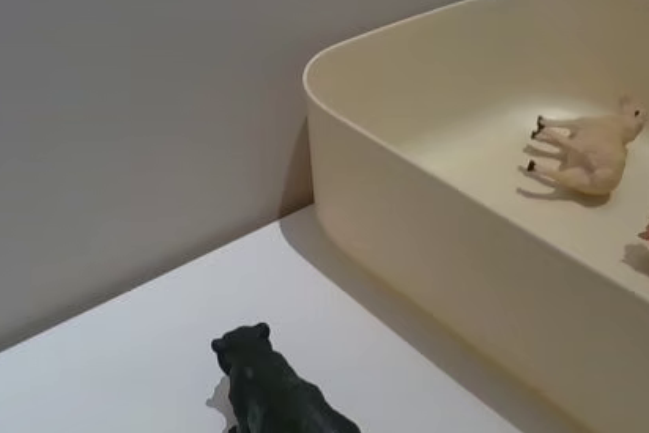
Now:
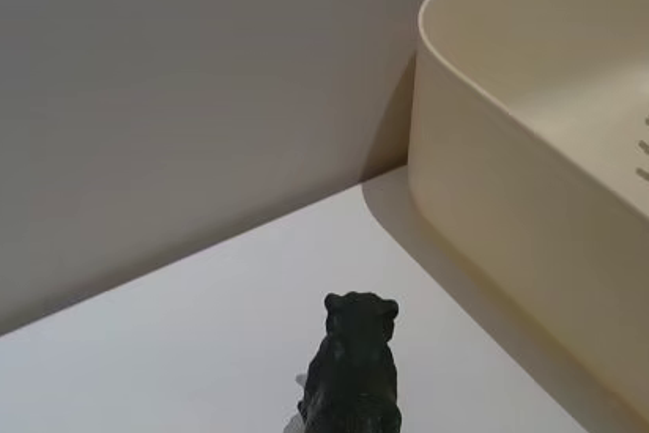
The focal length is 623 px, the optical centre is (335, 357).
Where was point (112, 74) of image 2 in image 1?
[48, 138]
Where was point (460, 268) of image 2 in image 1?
[368, 281]
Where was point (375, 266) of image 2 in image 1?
[293, 292]
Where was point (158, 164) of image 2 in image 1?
[94, 211]
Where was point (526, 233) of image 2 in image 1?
[409, 240]
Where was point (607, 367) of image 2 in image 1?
[489, 345]
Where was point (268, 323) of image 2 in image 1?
[202, 340]
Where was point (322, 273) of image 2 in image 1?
[247, 295]
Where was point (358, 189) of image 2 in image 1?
[276, 225]
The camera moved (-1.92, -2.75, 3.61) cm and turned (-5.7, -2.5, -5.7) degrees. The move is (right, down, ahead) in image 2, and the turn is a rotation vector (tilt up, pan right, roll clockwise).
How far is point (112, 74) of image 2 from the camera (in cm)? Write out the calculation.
Same point in image 1: (48, 138)
Lens distortion: small
Without the rotation = (48, 138) rotated by (5.7, 2.5, 5.7) degrees = (95, 43)
Parallax in y = 43 - 74 = -31 px
Pixels from centre = 43 - 357 = -314 px
Depth = (focal length × move down - pixels from centre × move ahead) / parallax = (623 × (-2.75) - (-314) × 3.61) / (-31) = (-1713.25 - (-1133.54)) / (-31) = -579.71 / (-31) = 18.7 cm
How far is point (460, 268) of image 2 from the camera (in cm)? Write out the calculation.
Same point in image 1: (368, 281)
Lens distortion: small
Without the rotation = (368, 281) rotated by (5.7, 2.5, 5.7) degrees = (407, 222)
Parallax in x = 407 - 460 = -53 px
Pixels from centre = 407 - 335 = 72 px
Depth = (focal length × move right - pixels from centre × move ahead) / parallax = (623 × (-1.92) - 72 × 3.61) / (-53) = (-1196.16 - 259.92) / (-53) = -1456.08 / (-53) = 27.5 cm
